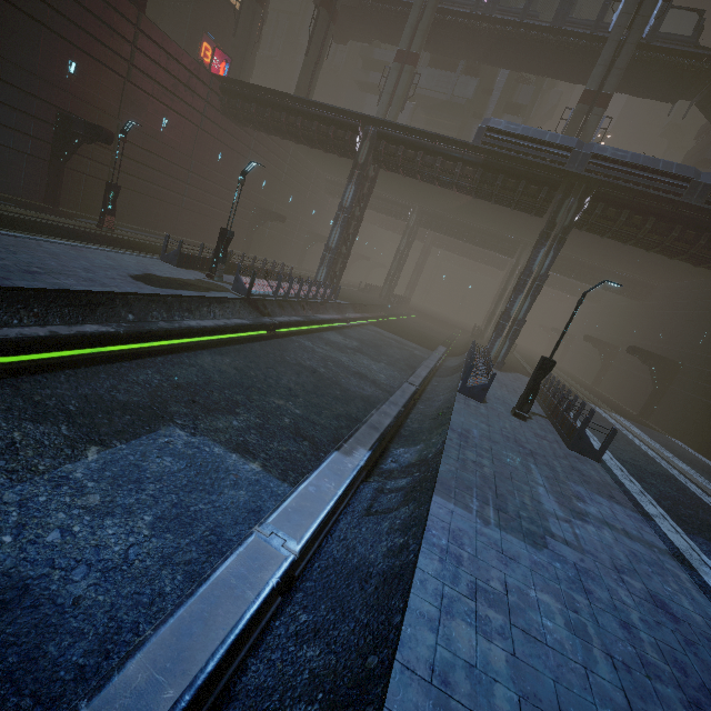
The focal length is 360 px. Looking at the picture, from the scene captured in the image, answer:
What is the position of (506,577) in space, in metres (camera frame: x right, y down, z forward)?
(2.07, 3.05, 4.89)

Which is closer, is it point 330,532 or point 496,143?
point 330,532

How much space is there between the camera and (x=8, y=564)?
385cm

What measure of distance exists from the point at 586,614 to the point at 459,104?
165 ft

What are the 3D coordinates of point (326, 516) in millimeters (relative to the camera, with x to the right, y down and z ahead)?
(-437, 2381, 5273)

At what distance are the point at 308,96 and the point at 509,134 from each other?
19590 millimetres

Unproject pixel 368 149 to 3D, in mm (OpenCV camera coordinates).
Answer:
(880, -14202, 24500)

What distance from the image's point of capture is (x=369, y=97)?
50.3 metres

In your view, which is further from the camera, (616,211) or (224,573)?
(616,211)

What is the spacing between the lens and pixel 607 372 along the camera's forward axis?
126 feet

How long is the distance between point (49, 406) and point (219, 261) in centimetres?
1180

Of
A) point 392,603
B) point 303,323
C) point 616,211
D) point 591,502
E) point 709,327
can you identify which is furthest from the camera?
point 709,327

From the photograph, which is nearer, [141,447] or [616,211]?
[141,447]

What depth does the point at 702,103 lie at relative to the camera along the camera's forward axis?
30.8 m

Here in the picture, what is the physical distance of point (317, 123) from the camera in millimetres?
24953

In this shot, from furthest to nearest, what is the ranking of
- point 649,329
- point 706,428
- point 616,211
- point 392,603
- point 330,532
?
point 649,329
point 706,428
point 616,211
point 330,532
point 392,603

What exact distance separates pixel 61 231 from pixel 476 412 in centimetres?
1831

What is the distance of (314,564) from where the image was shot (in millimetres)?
5215

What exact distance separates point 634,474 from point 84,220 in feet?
92.9

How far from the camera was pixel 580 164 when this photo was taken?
19953 millimetres

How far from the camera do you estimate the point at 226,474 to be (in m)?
6.40

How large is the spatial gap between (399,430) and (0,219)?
54.2ft

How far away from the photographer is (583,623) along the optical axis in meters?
4.59
